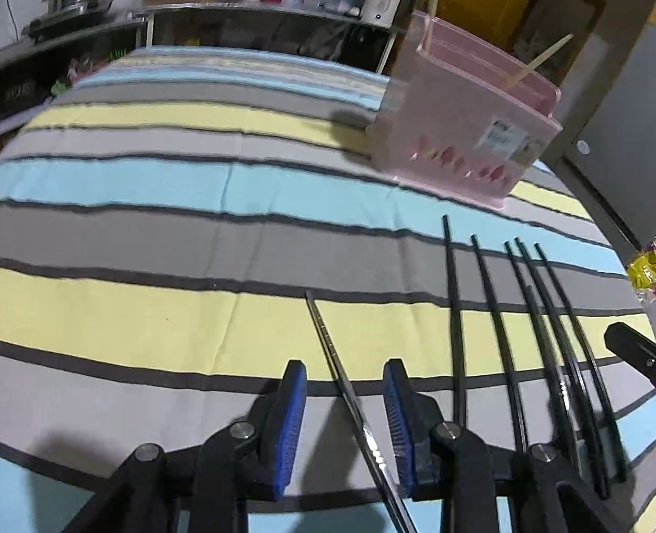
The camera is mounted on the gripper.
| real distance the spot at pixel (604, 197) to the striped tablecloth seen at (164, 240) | 52.0 inches |
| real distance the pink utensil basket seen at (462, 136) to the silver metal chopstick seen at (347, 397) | 8.5 inches |
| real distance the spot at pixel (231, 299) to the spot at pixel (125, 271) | 2.4 inches |
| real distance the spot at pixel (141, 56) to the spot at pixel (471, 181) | 19.9 inches |
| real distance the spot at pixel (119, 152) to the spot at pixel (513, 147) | 12.7 inches |
